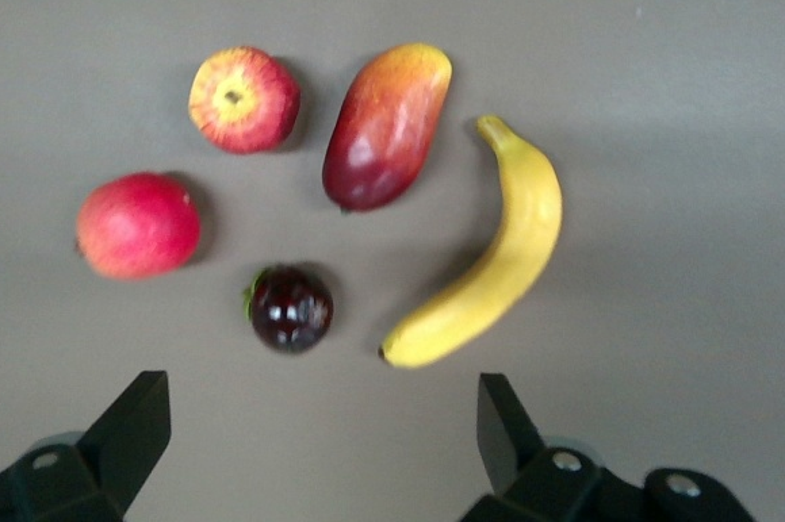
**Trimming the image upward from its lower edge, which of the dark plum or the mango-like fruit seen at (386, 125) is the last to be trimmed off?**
the mango-like fruit

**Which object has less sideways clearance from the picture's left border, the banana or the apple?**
the apple

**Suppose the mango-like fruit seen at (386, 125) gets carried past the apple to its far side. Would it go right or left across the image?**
left

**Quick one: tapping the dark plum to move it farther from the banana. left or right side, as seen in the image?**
right

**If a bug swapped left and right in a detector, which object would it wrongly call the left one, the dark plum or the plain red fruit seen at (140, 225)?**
the dark plum

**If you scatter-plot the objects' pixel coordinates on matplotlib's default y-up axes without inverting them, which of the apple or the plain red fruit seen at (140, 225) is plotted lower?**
the apple

